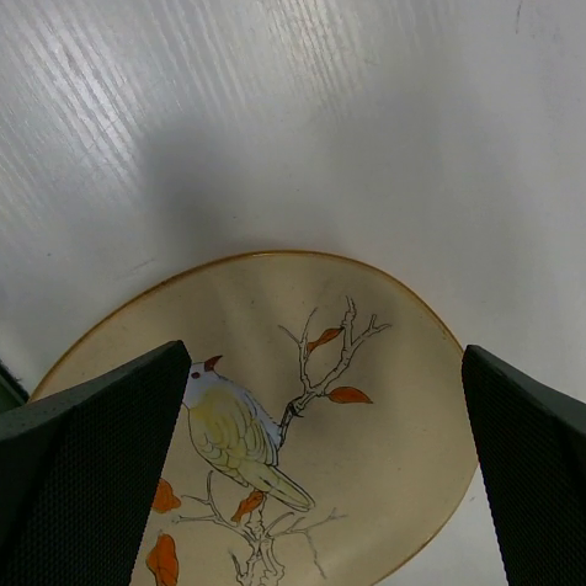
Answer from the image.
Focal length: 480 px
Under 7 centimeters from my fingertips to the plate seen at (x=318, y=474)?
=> No.
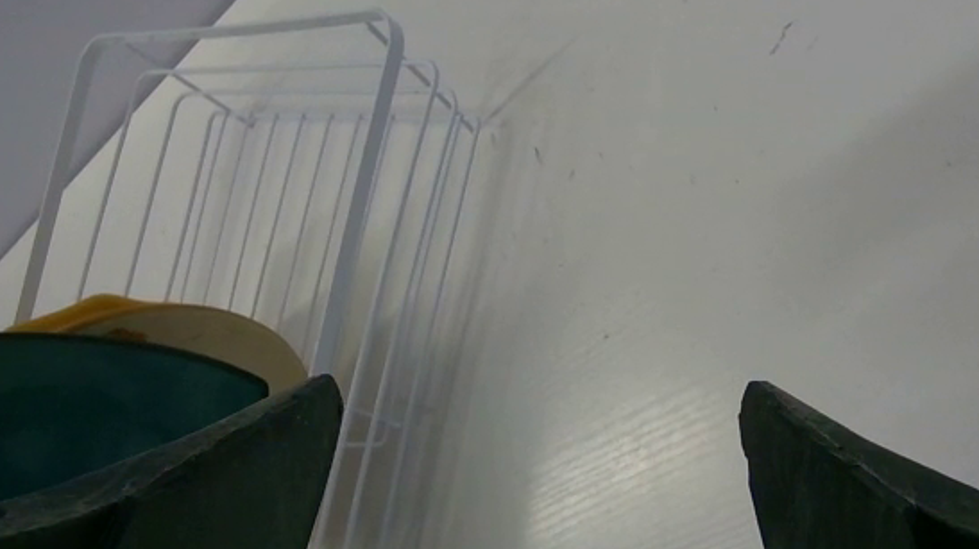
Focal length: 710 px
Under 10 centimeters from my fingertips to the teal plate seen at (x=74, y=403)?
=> No.
